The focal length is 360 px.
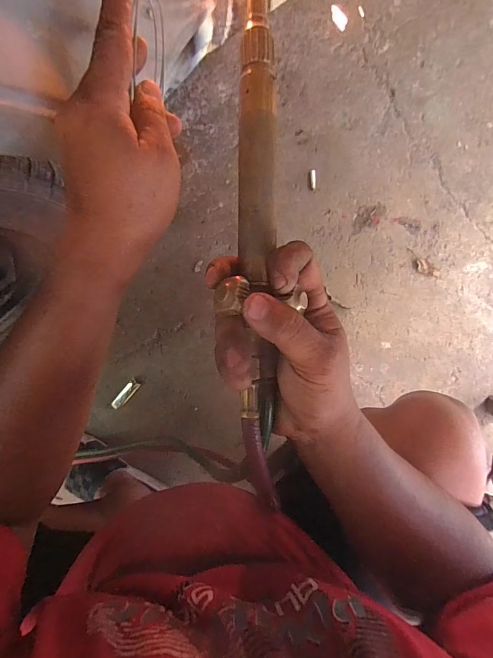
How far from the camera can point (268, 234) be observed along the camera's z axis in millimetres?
258

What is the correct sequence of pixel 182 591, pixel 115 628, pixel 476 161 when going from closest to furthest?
1. pixel 115 628
2. pixel 182 591
3. pixel 476 161

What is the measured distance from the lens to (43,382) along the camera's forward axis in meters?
0.263

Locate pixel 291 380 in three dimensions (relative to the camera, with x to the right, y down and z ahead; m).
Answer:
(0.030, 0.035, 0.242)

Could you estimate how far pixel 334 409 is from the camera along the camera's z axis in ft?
0.824

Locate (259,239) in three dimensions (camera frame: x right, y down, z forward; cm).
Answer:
(0.9, -6.5, 25.7)

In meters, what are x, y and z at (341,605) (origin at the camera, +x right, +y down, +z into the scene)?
(0.061, 0.178, 0.230)

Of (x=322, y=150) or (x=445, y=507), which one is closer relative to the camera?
(x=445, y=507)

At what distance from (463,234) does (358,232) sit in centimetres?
20.8

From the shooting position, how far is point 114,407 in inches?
29.90

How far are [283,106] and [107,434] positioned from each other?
2.544 ft

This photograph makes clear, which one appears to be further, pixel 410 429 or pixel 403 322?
pixel 403 322

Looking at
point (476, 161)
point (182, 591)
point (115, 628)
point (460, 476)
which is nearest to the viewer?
point (115, 628)

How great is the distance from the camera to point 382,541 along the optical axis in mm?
317

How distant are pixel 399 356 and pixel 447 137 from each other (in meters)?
0.438

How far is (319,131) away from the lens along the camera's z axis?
2.347 feet

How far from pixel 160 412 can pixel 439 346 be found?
60.5cm

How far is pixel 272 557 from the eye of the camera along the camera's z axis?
33.2 cm

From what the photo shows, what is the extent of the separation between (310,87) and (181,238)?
0.390 meters

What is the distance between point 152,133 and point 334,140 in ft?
1.952

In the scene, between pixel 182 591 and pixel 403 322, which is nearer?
pixel 182 591

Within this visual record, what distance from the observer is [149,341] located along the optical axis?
758mm

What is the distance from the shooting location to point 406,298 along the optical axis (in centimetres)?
73.3
